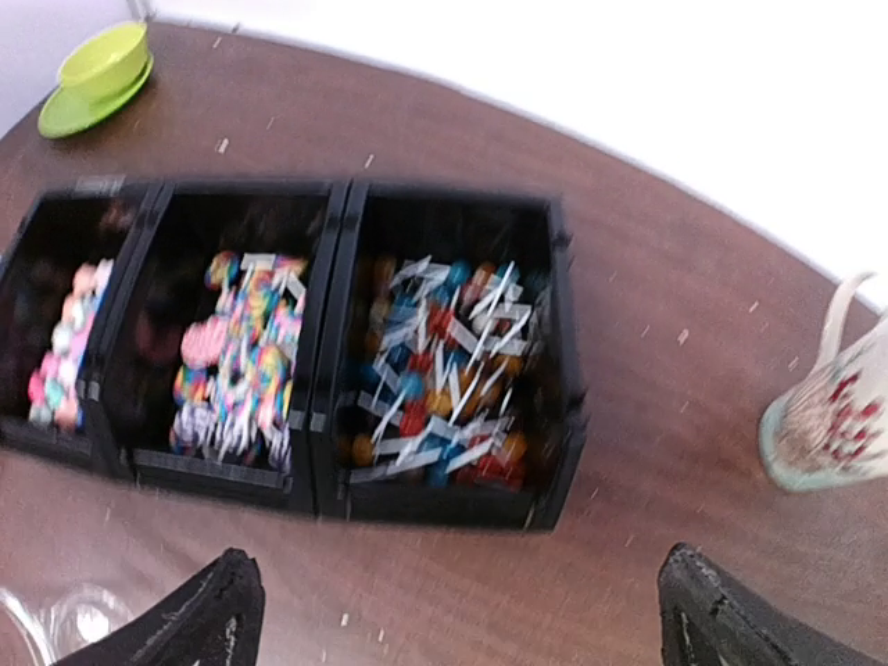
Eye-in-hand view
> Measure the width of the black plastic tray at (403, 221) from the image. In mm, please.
117 millimeters
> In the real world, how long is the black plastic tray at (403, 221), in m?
0.176 meters
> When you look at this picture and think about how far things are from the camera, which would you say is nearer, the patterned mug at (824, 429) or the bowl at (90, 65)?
the patterned mug
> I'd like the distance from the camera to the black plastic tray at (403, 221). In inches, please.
10.6 inches
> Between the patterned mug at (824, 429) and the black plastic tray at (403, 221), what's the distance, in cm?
28.6 centimeters
